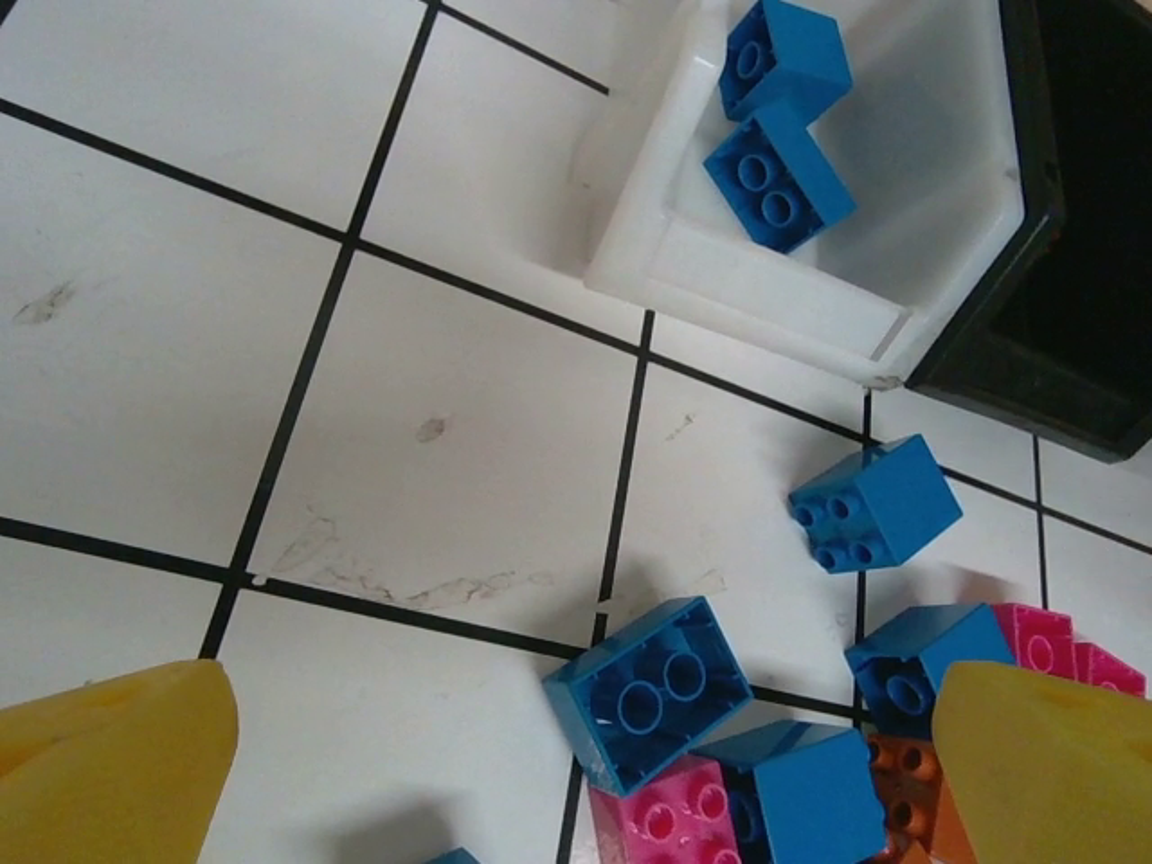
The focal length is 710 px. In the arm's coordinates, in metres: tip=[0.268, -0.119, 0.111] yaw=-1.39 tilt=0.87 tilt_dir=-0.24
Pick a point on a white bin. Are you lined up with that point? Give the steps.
White bin: pixel (720, 288)
Spot straight below the gripper: (403, 678)
Offset right in the image ≈ 0.076 m
Offset up in the image ≈ 0.110 m
Image right, in the arm's axes = (cos(yaw), sin(yaw)) = (cos(-1.39), sin(-1.39)) = (0.180, -0.984)
Image up, in the arm's axes = (-sin(yaw), cos(yaw)) = (0.984, 0.180)
Move = offset right × image right + offset up × image up = 0.076 × (0.180, -0.984) + 0.110 × (0.984, 0.180) = (0.122, -0.055) m
Target = tip + move = (0.268, -0.119) + (0.122, -0.055) = (0.390, -0.174) m
Distance to move = √(0.122² + (-0.055)²) = 0.134 m
Lined up (within 0.02 m)? 0.134 ≥ 0.02, so no
